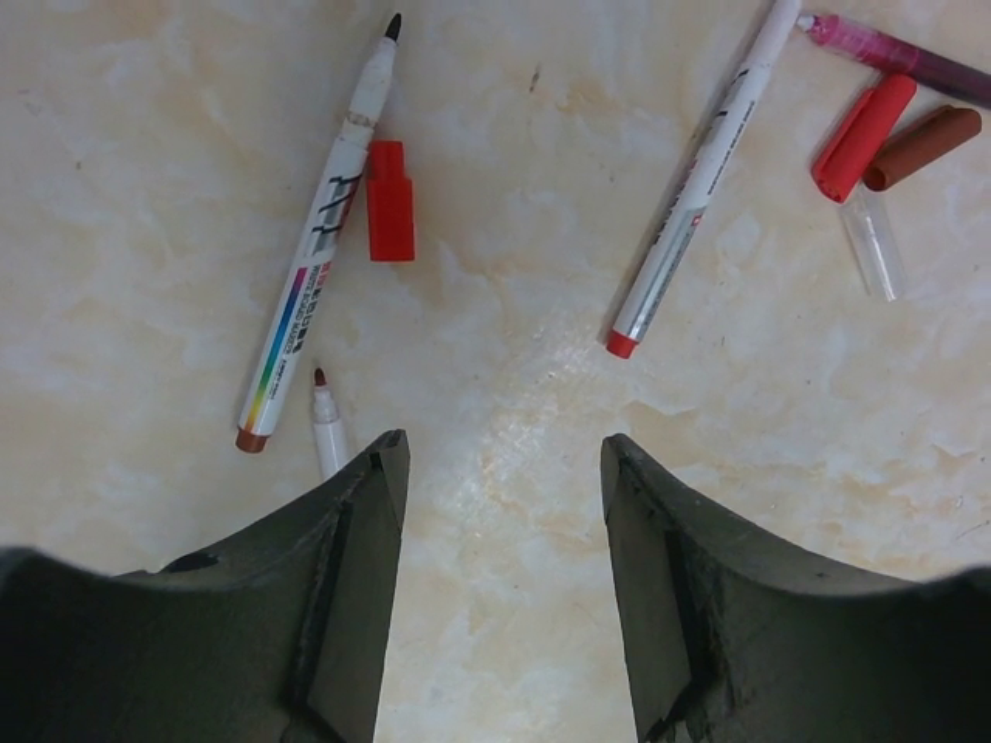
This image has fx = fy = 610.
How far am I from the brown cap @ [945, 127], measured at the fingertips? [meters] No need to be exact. Around 0.19 meters to the brown cap @ [945, 127].
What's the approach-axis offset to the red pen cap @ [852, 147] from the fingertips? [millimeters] Around 105 millimeters forward.
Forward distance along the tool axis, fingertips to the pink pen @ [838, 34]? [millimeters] About 121 millimeters, forward only.
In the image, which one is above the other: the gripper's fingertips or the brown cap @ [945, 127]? The brown cap @ [945, 127] appears above the gripper's fingertips in the image.
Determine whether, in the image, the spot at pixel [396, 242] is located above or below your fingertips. The spot at pixel [396, 242] appears above the fingertips in the image.
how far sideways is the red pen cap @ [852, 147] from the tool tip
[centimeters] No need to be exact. From here, 11 centimeters to the right.
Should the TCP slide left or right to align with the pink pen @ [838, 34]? Right, no doubt.
